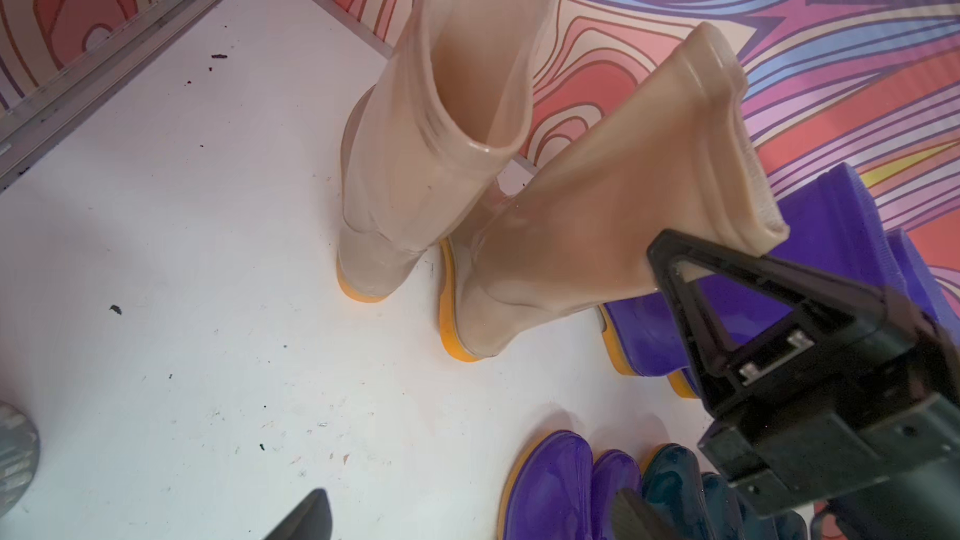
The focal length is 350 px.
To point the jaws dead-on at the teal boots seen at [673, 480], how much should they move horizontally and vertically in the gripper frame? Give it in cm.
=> right 25.1 cm / down 28.4 cm
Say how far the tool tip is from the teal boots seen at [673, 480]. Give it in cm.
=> 44.7 cm
